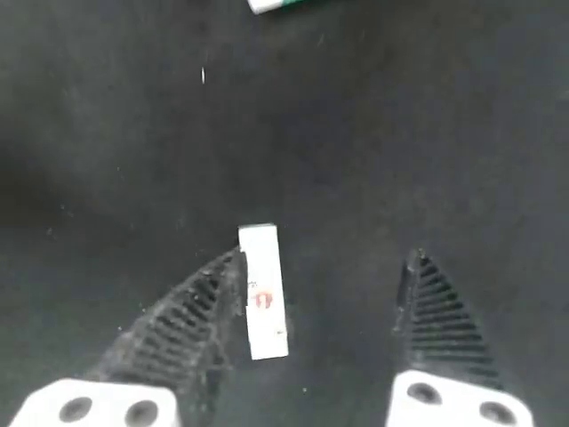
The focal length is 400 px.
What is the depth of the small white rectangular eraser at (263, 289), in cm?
19.2
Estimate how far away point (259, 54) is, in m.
0.19
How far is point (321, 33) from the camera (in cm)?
19.4
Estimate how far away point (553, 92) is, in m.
0.21
